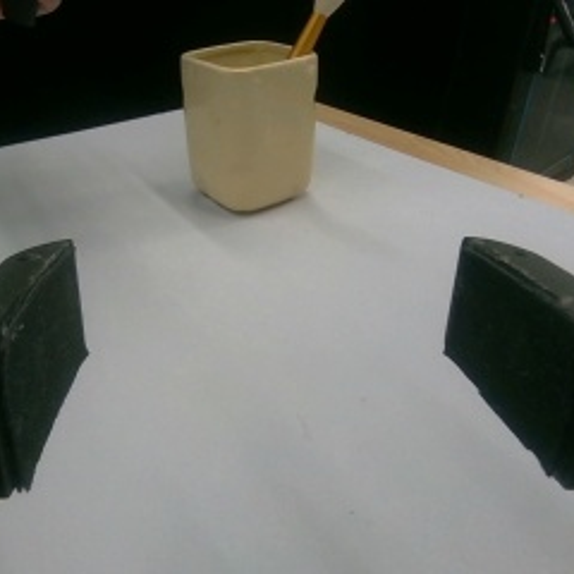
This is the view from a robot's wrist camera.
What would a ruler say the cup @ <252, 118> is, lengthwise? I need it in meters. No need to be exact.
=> About 0.14 m
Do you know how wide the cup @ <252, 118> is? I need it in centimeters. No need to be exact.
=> About 10 cm
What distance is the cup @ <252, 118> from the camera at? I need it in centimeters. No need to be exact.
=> About 36 cm
